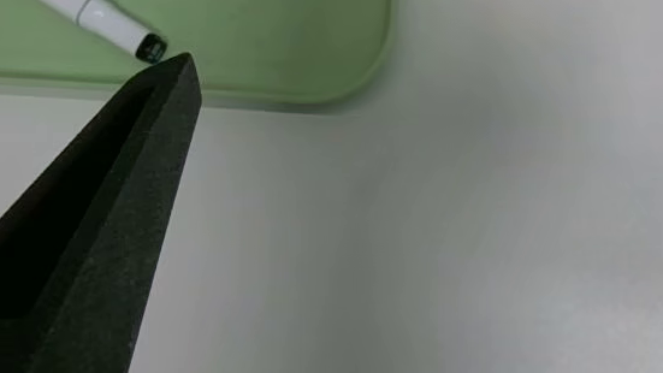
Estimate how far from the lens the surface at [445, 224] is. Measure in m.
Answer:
Roughly 0.319 meters from the viewpoint.
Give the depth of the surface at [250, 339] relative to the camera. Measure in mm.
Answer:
I'd estimate 339 millimeters.
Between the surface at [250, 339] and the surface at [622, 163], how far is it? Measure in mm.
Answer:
Looks like 169 millimeters.
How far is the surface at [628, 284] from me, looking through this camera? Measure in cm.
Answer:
29.9 centimeters, roughly.
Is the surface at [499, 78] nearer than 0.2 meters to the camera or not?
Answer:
no
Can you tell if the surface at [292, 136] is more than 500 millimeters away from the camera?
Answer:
no
